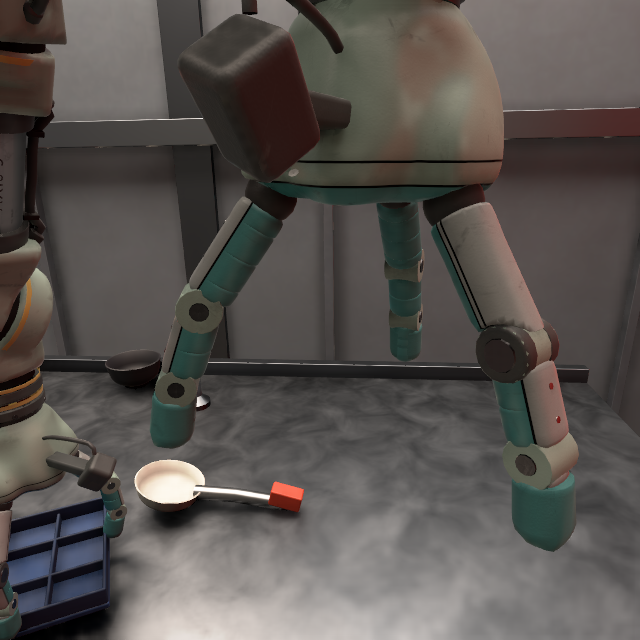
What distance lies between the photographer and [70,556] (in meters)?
0.465

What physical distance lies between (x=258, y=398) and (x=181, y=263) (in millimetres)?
708

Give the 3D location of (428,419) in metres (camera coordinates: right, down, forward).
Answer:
(0.160, 0.147, 0.717)

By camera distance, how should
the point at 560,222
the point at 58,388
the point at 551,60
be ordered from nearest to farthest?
1. the point at 58,388
2. the point at 551,60
3. the point at 560,222

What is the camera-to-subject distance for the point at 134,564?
18.51 inches

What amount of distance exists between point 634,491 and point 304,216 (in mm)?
964

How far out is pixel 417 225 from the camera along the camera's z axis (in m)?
0.228

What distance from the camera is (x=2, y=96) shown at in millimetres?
267

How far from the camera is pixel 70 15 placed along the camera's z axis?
3.895 ft

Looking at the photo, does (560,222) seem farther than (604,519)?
Yes

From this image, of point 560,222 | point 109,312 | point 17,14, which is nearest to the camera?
point 17,14

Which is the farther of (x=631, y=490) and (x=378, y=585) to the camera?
(x=631, y=490)

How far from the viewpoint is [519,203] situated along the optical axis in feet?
4.069

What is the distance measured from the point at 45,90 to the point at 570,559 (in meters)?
0.570

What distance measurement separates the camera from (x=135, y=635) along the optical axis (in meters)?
0.400

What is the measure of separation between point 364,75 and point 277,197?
52mm

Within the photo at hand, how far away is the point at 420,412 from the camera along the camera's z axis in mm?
737

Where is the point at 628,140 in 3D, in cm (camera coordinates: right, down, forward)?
(74.4, -43.3, 117.3)

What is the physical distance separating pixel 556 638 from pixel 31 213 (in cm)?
51.4

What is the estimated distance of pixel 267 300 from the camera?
4.530 ft

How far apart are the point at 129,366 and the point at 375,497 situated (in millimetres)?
525

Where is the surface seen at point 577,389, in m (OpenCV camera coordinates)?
(0.423, 0.114, 0.799)

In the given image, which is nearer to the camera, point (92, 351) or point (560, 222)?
point (560, 222)
